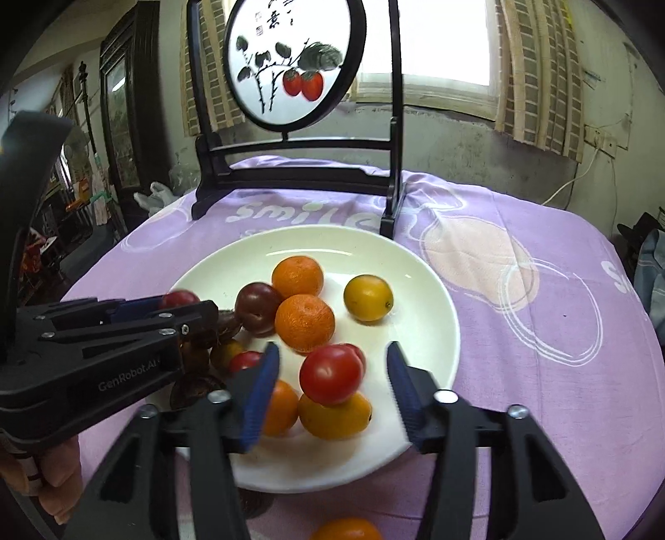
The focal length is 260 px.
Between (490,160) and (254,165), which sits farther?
(490,160)

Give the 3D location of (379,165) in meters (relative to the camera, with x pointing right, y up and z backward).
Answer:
(0.179, 0.462, -0.922)

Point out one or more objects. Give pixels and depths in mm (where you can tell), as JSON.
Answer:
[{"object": "purple cloth", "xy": [540, 332], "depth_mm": 179}, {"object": "dark fruit", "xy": [254, 503]}, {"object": "orange fruit", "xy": [347, 532]}]

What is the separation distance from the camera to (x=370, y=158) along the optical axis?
2.996ft

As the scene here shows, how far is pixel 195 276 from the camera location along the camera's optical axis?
23.9cm

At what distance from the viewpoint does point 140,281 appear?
27.6cm

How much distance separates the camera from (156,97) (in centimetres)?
89.3

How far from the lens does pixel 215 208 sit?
422mm

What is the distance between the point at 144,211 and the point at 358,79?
136.2 centimetres

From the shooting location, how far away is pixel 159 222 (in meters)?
0.391

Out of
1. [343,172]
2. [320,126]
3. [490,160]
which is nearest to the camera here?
[343,172]

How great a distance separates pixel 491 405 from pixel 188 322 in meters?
0.207

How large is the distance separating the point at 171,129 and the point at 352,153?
43.18 inches

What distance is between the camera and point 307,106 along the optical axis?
28.0 cm

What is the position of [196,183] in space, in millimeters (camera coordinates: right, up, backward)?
(-763, 554, -1201)

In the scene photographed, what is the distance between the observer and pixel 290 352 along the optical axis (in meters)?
0.193

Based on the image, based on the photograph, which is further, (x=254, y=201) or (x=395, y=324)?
(x=254, y=201)
